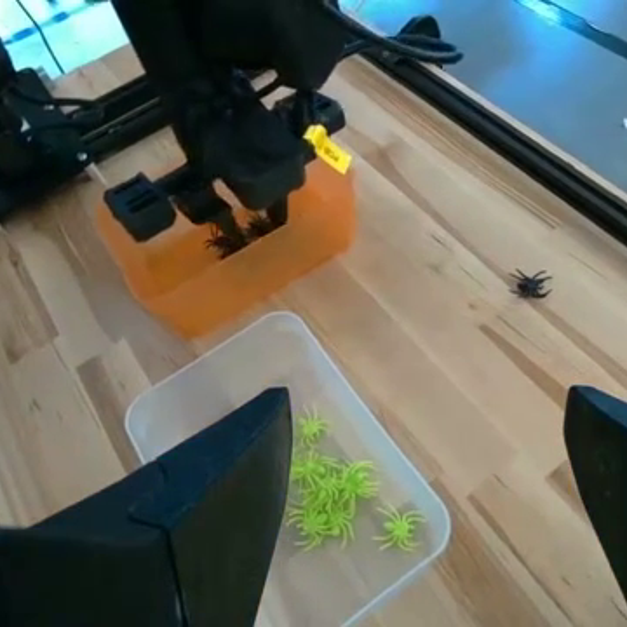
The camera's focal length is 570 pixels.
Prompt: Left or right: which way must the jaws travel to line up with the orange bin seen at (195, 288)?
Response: left

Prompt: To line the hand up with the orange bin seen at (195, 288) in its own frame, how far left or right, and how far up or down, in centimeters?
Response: left by 14.8 centimeters, then down by 7.2 centimeters

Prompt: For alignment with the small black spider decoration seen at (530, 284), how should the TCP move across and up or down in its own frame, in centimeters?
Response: right by 10.3 centimeters, then down by 7.9 centimeters

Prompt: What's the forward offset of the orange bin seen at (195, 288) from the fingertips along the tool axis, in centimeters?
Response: 29.6 centimeters

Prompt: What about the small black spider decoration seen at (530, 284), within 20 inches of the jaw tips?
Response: yes

